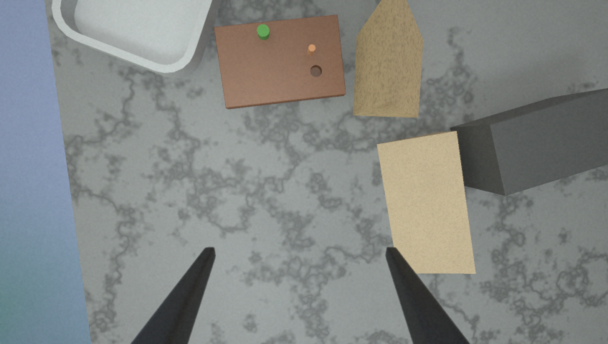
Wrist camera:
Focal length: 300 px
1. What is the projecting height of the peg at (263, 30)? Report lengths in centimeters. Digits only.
1
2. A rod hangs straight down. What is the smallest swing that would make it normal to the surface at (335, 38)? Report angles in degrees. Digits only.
0
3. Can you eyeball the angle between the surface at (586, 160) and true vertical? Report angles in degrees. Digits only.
90
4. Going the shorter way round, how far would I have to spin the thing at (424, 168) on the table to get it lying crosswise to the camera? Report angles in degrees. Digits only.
79
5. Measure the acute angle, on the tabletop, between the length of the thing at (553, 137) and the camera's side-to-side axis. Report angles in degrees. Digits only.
16
